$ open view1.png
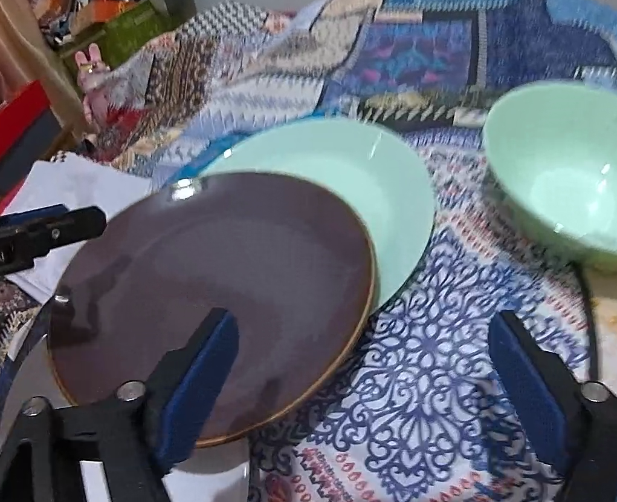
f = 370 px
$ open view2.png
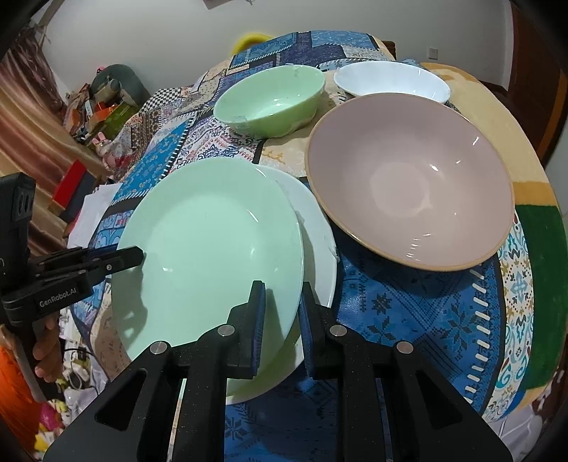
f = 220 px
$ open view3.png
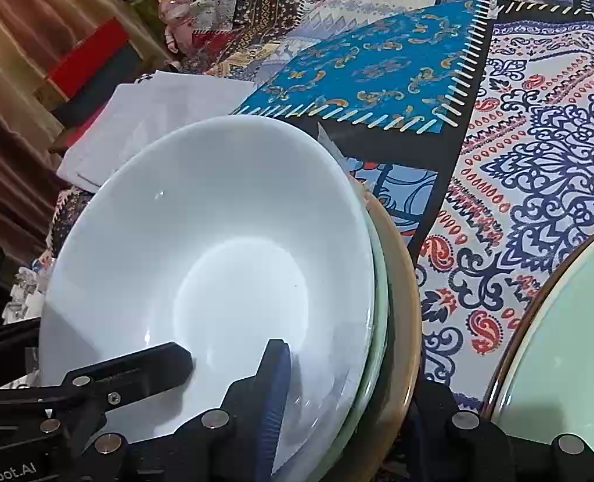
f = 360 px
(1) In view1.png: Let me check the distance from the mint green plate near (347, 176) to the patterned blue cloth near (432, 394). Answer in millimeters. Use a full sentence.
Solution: The real-world distance between the mint green plate near (347, 176) and the patterned blue cloth near (432, 394) is approximately 163 millimeters.
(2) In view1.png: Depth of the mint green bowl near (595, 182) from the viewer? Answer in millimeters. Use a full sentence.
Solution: Measured from the camera, the mint green bowl near (595, 182) is 195 millimeters away.
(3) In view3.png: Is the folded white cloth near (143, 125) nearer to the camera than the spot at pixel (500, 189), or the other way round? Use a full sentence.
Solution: For the spot at pixel (500, 189) versus the folded white cloth near (143, 125), closer to the camera is the spot at pixel (500, 189).
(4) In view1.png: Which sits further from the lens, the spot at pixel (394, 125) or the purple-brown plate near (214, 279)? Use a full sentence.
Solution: Between the purple-brown plate near (214, 279) and the spot at pixel (394, 125), the one lying at greater depth is the spot at pixel (394, 125).
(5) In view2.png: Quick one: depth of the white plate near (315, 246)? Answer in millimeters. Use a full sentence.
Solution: The white plate near (315, 246) sits 135 millimeters from the camera.
